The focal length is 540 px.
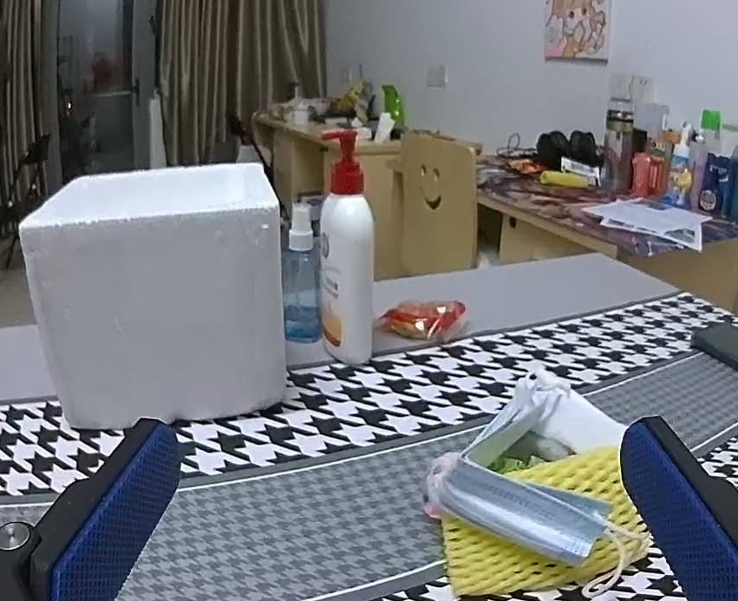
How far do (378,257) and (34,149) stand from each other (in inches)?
74.09

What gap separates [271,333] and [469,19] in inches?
82.68

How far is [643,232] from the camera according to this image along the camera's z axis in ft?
2.97

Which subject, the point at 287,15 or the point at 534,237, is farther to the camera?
the point at 287,15

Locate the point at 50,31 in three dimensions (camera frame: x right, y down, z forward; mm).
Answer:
(-2301, -1844, 2947)

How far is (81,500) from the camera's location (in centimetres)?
7.9

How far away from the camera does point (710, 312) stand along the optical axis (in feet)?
1.89

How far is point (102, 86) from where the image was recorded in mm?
3309

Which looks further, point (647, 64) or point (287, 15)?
point (287, 15)

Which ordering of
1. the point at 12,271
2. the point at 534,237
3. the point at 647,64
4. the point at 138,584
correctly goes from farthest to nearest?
the point at 12,271
the point at 647,64
the point at 534,237
the point at 138,584

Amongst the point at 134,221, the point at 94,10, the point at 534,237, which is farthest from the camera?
the point at 94,10

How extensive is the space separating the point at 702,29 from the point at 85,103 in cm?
376.9

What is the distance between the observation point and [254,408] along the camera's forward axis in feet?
1.29

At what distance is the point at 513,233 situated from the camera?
3.713 ft

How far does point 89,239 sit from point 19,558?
0.28m

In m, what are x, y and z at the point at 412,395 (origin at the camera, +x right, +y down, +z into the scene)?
(0.035, 0.077, 0.427)

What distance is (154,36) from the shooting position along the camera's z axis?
3.31 m

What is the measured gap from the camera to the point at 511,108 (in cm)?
188.5

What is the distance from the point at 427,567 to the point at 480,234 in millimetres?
1131

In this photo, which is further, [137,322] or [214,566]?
[137,322]

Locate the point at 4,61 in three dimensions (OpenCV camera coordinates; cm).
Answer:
(-246.0, -152.3, 268.0)

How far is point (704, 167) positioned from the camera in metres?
1.11

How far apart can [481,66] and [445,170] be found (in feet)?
3.29
